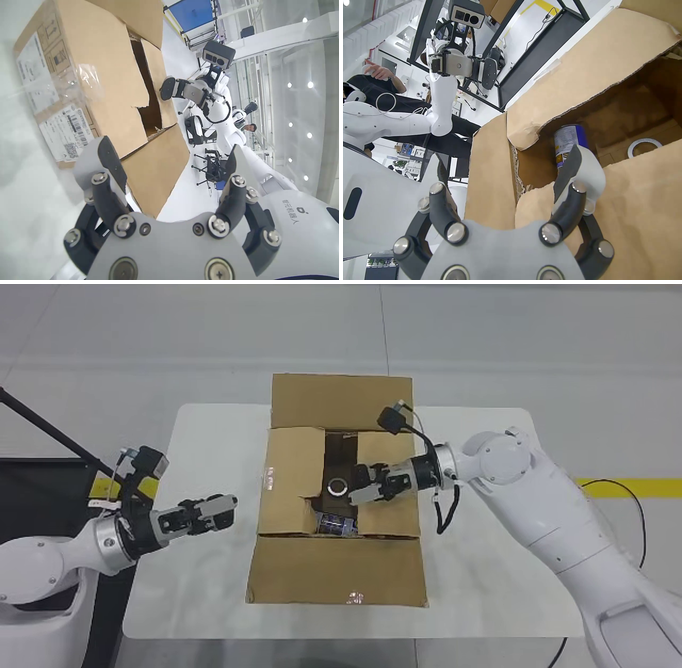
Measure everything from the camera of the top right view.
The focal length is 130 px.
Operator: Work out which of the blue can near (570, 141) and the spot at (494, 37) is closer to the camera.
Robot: Closer: the blue can near (570, 141)
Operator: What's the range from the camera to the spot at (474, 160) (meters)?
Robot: Around 0.301 meters.
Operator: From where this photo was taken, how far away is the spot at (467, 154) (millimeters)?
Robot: Approximately 988 millimeters.
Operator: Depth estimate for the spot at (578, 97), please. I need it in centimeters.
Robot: It's about 15.6 centimeters away.
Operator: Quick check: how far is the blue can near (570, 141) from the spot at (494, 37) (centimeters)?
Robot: It comes to 68.0 centimeters.
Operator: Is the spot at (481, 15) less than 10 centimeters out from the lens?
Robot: no
